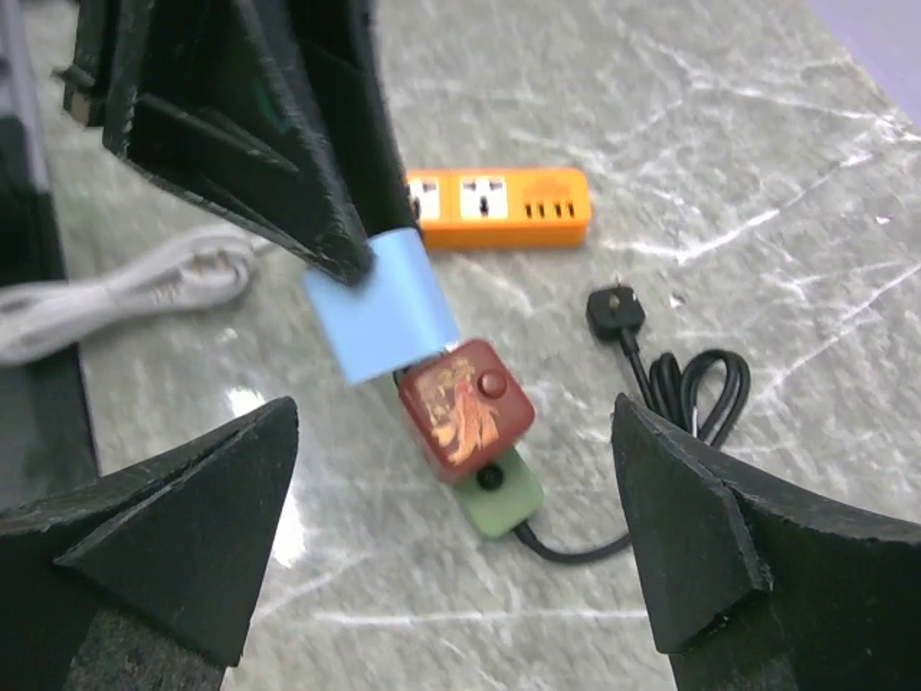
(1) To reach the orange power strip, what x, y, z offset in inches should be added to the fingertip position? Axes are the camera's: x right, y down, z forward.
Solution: 1.2, -4.6, 10.5
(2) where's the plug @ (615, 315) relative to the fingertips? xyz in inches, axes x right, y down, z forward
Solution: 4.1, -1.4, 9.6
